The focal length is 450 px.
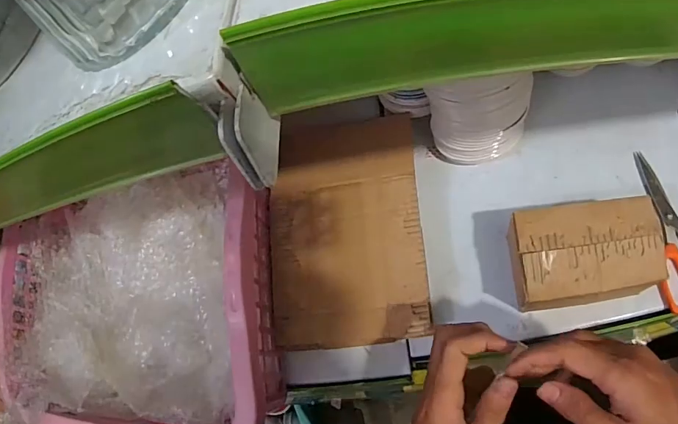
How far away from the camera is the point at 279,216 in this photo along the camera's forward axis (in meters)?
0.483

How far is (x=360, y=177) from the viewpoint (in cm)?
47.0

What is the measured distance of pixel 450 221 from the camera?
1.510ft

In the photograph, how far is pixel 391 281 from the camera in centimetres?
42.7

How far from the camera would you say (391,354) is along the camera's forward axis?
0.443 metres

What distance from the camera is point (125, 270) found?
0.490 meters

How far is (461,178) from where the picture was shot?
1.537 ft

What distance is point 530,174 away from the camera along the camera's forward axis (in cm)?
45.4

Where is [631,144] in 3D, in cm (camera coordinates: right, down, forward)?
(32.3, -7.7, 42.3)

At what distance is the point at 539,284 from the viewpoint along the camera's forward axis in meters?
0.337

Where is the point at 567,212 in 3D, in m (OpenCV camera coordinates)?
(0.191, 0.002, 0.344)

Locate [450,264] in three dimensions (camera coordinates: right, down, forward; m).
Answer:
(0.114, 0.054, 0.451)

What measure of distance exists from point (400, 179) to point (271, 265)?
0.538 feet
